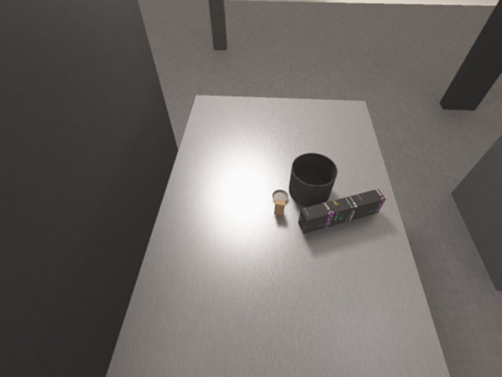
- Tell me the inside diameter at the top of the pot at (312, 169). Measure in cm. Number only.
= 12.7
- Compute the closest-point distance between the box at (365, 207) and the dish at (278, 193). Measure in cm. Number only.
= 7.7
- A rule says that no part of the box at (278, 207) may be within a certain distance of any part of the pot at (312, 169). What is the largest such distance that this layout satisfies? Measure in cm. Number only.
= 5.0
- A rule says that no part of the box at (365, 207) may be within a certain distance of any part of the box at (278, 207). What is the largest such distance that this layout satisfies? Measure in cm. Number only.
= 4.7
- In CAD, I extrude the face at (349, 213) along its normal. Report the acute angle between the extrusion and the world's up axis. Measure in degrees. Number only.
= 89
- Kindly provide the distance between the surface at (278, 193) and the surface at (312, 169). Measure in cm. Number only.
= 14.0
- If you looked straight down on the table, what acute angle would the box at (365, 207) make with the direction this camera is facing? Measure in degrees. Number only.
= 73
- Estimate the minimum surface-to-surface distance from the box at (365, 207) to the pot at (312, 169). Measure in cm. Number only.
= 3.6
